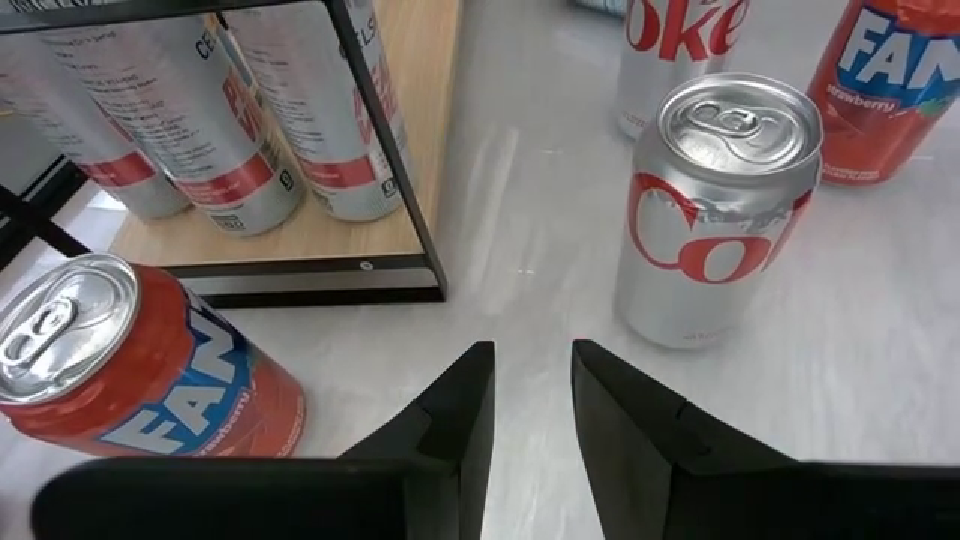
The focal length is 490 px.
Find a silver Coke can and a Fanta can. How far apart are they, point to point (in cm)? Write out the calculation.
Silver Coke can: at (720, 212), depth ≈ 16.2 cm
Fanta can: at (122, 377), depth ≈ 14.9 cm
Gap in the image plane ≈ 19.9 cm
Depth gap = 16.2 - 14.9 = 1.3 cm
Total distance = √(gap in the image plane² + depth gap²) = √(19.9² + 1.3²) = 19.9 cm
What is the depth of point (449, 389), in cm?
7.9
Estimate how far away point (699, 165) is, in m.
0.161
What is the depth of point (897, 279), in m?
0.256
